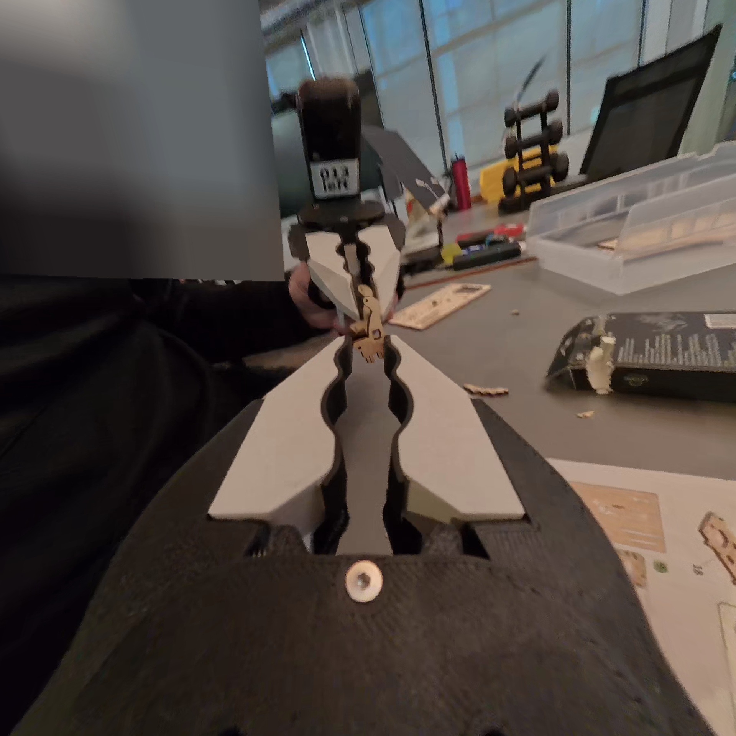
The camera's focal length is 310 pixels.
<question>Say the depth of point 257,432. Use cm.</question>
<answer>8.2</answer>
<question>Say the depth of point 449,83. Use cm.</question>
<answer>394.3</answer>
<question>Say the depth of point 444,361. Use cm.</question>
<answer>36.4</answer>
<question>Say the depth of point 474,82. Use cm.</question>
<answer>389.6</answer>
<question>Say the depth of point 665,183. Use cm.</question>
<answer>48.6</answer>
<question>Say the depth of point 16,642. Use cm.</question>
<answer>15.2</answer>
